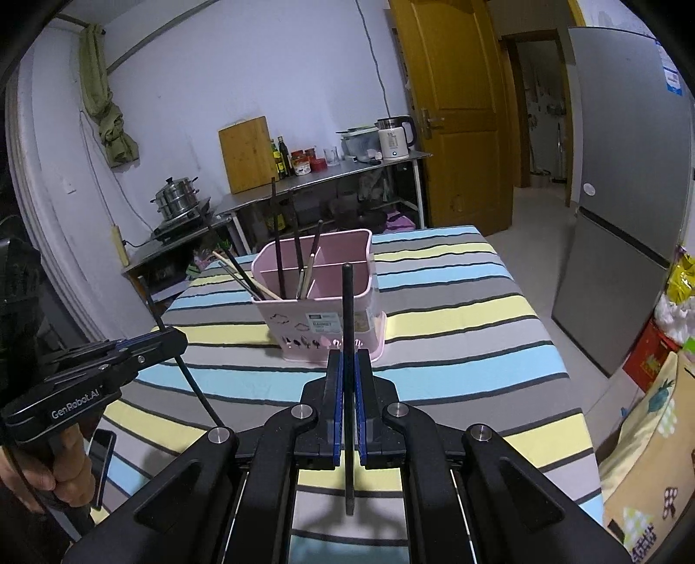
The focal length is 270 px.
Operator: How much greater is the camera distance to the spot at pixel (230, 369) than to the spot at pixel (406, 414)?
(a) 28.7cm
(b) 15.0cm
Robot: (a)
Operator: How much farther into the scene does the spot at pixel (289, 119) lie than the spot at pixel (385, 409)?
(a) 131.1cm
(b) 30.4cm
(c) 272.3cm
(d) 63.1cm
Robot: (a)
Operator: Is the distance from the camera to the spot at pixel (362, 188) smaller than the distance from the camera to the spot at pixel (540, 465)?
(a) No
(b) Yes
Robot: (a)
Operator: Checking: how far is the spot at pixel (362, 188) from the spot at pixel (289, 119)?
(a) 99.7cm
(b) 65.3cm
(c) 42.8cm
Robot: (b)
